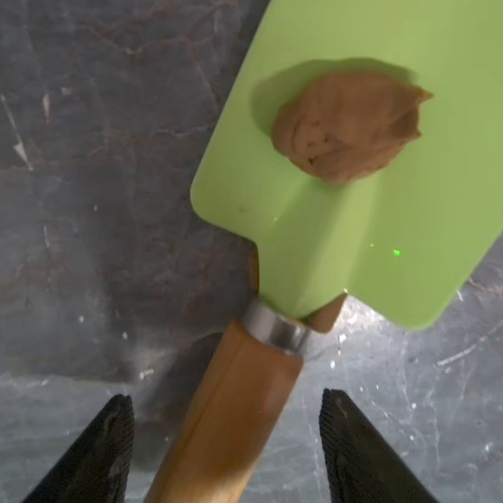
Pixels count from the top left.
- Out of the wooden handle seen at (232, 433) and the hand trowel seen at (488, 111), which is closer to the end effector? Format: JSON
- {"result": "wooden handle"}
